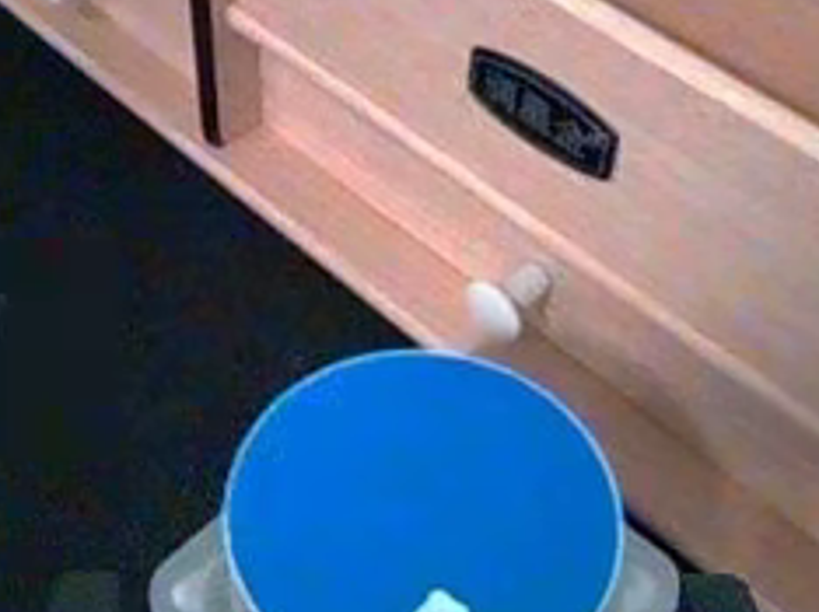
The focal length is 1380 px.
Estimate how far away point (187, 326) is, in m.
0.28
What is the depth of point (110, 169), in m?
0.31
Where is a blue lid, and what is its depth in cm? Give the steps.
Pixel: (425, 512)
Edge pixels: (225, 526), (621, 526)
Size in pixels = 621 − 225 = 396 px
Real size ≈ 5.2 cm
Distance from the camera = focal length × real size ÷ size in pixels = 1380 × 5.2 ÷ 396 = 18.1 cm
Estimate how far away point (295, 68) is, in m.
0.27
